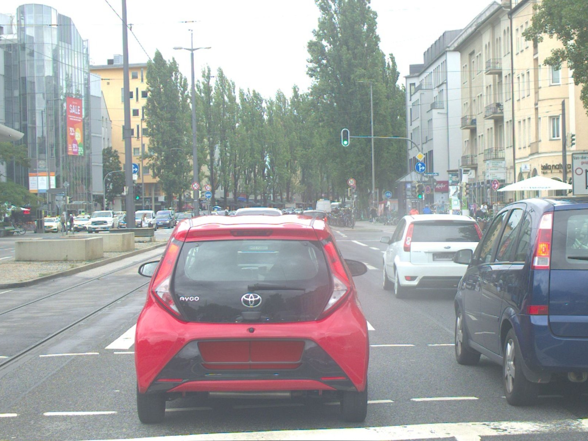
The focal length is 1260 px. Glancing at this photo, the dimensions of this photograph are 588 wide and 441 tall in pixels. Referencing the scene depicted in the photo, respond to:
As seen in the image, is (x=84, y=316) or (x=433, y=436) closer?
(x=433, y=436)

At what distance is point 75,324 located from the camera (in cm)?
1677

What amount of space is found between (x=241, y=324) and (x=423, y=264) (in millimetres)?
13069

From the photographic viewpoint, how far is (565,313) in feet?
29.1

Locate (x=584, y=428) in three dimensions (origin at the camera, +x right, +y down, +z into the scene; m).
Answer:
(2.03, 1.44, 8.81)

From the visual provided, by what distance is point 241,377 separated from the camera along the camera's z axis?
8105 millimetres

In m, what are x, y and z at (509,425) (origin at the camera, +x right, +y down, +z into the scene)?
(1.53, 1.44, 8.93)

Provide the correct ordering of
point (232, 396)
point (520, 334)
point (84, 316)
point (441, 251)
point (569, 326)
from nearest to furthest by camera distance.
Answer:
1. point (232, 396)
2. point (569, 326)
3. point (520, 334)
4. point (84, 316)
5. point (441, 251)

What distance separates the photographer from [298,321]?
8.13 m

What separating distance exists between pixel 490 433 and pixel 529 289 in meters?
1.36

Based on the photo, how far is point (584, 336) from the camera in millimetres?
8801

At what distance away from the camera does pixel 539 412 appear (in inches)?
361

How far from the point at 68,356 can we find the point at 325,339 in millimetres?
5435

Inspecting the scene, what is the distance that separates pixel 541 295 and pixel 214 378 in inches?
101

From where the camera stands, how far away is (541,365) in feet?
29.4

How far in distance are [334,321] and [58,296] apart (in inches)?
593

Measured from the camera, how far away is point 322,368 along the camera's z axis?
8118 mm

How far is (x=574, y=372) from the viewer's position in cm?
881

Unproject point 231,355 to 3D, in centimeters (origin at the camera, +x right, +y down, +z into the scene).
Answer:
(-40, 86, 808)

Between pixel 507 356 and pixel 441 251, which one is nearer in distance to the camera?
pixel 507 356

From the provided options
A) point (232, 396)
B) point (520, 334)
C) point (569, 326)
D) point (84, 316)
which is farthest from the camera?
point (84, 316)

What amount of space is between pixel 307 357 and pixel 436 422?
4.08 feet

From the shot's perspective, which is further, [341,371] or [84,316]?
[84,316]
